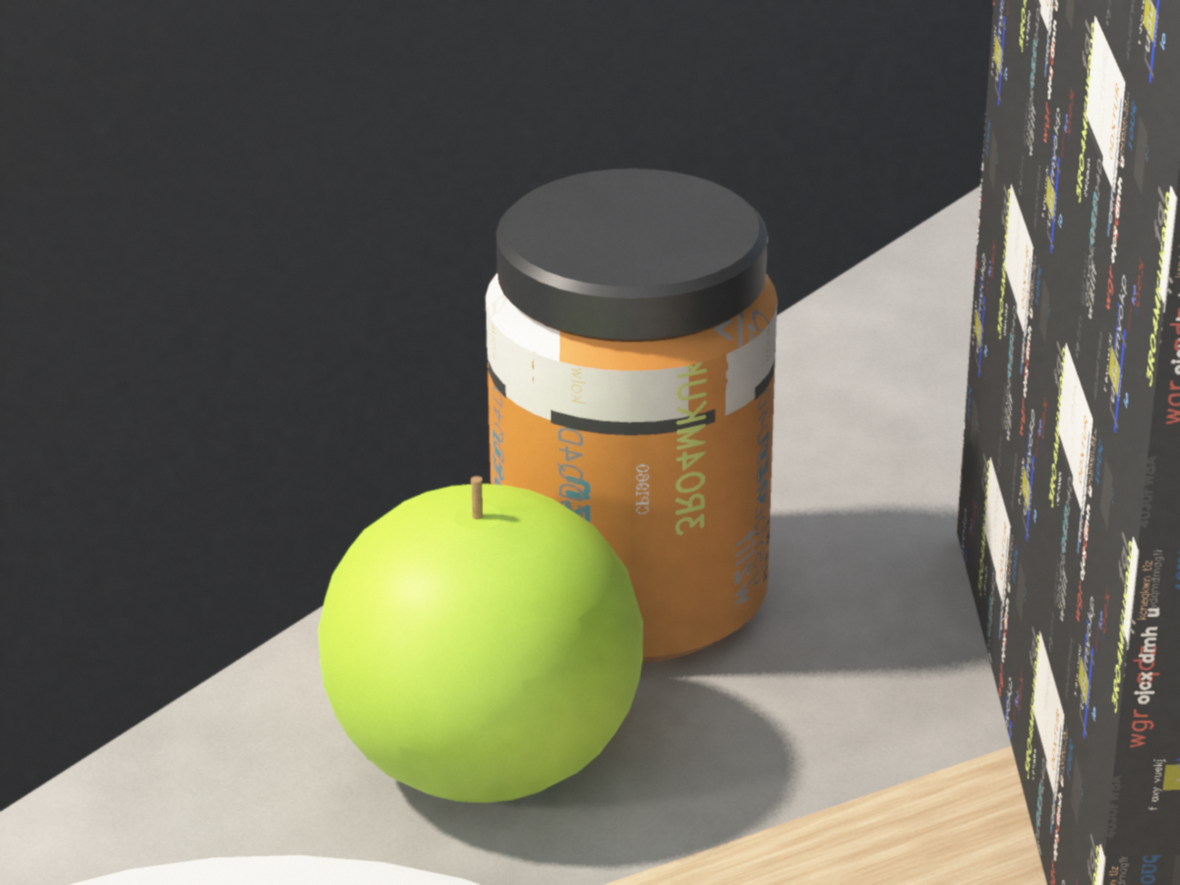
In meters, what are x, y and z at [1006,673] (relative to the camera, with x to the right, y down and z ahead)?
(0.102, 0.056, 0.739)

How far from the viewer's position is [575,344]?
2.355ft

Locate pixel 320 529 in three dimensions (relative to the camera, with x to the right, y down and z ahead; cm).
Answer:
(-10.5, 3.4, 117.0)

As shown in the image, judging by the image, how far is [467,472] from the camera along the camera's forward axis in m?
1.24

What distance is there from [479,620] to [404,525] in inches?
1.35

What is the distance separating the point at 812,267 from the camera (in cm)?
139.6

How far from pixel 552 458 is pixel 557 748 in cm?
8.0

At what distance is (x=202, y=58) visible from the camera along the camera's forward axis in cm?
103.0

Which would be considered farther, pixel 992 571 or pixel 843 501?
pixel 843 501

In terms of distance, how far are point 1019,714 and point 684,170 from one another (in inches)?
23.45

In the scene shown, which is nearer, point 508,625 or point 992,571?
point 508,625

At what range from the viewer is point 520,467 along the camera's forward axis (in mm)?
743

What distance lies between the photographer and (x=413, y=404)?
46.86 inches

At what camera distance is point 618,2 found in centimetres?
120.8

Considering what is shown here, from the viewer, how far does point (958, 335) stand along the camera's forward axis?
908mm

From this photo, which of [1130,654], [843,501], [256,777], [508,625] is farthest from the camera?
[843,501]

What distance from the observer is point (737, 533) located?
75.2 centimetres

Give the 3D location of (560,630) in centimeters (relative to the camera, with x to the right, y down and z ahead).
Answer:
(-0.7, 4.2, 68.0)

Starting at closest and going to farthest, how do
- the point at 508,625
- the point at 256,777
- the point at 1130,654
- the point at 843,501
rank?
the point at 1130,654, the point at 508,625, the point at 256,777, the point at 843,501

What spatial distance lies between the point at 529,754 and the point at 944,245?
32.9 centimetres

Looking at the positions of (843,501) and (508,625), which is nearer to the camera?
(508,625)

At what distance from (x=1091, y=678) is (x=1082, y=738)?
1.8cm

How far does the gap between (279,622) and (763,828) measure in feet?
1.60
